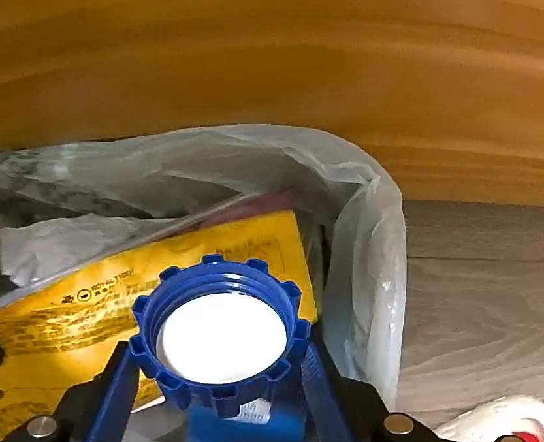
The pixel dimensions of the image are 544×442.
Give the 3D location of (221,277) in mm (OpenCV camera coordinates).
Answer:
(-16, 18, 127)

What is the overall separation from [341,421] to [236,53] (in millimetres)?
119

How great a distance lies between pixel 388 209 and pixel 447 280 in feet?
0.609

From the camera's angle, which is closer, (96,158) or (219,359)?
(219,359)

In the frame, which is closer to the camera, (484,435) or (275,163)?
(275,163)

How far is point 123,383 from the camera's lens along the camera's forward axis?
0.095 metres

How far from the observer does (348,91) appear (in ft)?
0.512

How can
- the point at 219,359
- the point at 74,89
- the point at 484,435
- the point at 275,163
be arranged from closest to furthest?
the point at 219,359
the point at 74,89
the point at 275,163
the point at 484,435

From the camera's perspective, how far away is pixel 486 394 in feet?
0.953

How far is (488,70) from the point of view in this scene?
128 mm

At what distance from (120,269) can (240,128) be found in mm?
84

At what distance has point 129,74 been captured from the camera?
0.143 m

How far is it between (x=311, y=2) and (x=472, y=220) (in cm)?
28.5

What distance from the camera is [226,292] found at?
0.130 metres

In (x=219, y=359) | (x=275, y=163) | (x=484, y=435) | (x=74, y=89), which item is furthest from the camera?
(x=484, y=435)

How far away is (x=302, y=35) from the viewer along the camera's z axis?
122mm

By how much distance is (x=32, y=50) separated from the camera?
0.390 ft

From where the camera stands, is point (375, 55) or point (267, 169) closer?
point (375, 55)

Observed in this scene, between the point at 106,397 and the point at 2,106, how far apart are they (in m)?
0.148

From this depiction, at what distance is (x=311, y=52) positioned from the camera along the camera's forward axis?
0.132m

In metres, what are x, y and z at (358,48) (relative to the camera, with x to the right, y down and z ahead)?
(0.031, -0.059, 0.127)

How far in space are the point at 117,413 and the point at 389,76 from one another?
14.4cm

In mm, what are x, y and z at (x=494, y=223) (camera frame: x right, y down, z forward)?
(204, -1, 329)
